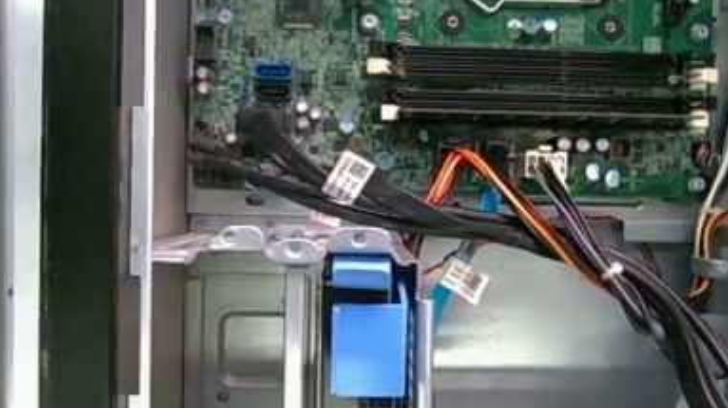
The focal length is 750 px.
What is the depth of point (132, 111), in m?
0.197
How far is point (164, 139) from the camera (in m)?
0.294
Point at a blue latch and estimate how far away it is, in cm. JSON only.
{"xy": [371, 325], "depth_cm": 21.2}
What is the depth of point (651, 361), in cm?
37.7
